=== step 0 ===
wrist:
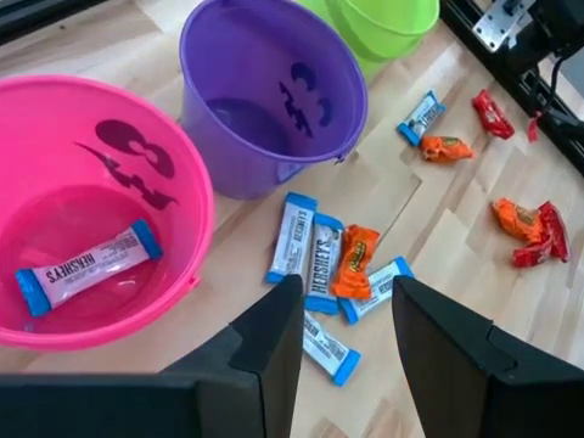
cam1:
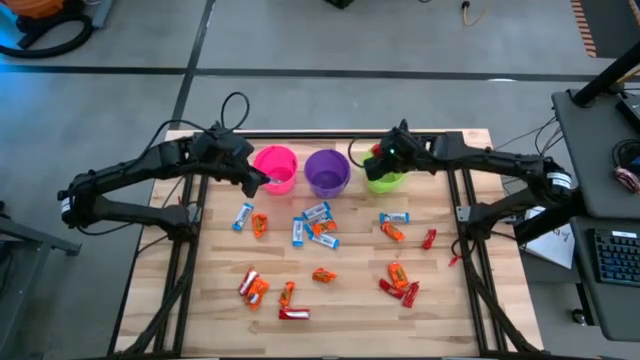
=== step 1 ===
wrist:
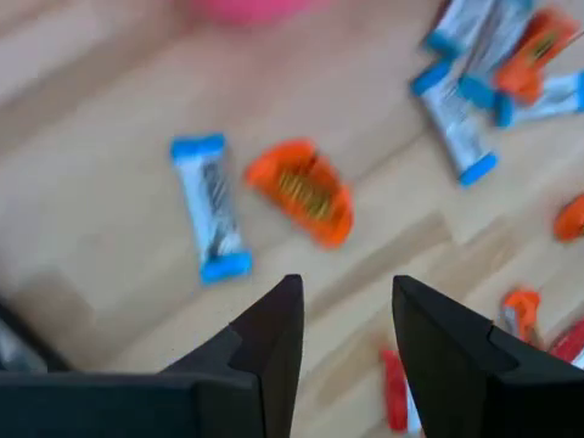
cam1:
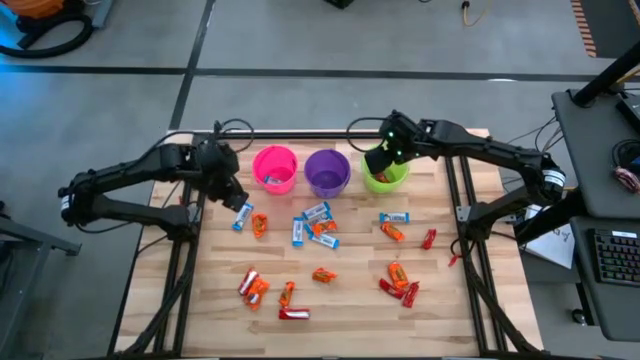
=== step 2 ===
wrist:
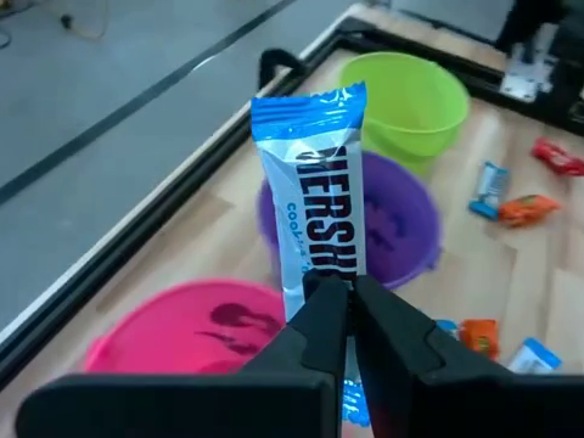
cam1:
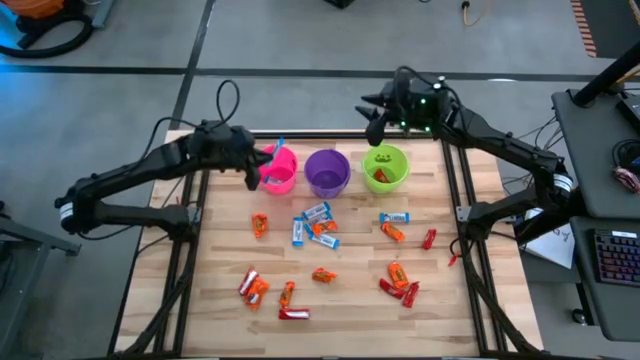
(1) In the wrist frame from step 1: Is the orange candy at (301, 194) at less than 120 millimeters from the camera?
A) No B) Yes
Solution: A)
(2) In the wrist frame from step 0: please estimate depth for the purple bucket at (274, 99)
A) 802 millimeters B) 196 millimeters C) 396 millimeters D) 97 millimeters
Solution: C)
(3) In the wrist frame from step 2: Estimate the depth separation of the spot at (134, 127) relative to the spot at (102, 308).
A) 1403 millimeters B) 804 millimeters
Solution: A)
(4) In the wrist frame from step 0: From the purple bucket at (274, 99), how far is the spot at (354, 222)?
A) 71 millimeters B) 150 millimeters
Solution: B)
